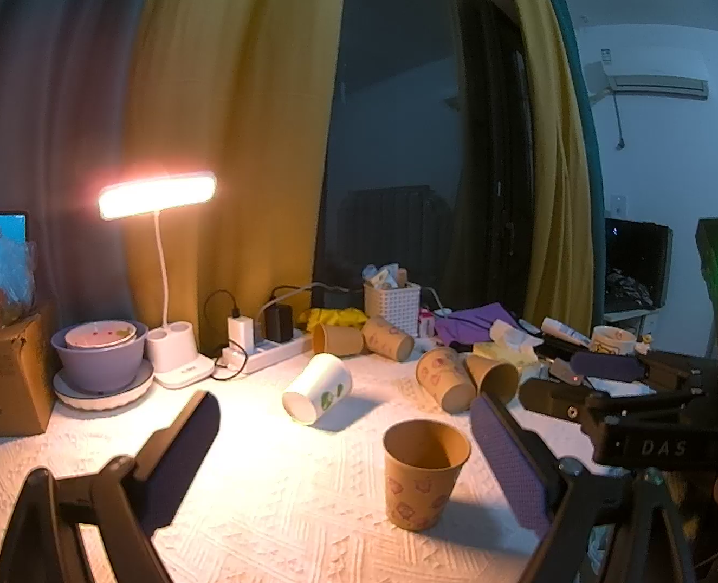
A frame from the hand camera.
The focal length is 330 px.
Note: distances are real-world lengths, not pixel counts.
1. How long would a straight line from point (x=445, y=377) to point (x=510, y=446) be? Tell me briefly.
About 0.363 metres.
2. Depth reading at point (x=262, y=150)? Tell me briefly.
Approximately 0.546 metres.
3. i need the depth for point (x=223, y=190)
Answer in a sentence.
The depth is 0.543 metres.
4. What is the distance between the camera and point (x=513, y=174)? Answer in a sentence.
Point (x=513, y=174) sits about 1.189 metres away.
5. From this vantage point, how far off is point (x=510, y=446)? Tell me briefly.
0.085 metres.
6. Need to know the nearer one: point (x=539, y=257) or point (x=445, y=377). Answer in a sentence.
It's point (x=445, y=377).
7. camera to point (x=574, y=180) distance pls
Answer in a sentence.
It's about 1.077 metres away.
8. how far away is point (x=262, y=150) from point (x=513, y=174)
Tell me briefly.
About 1.051 metres.
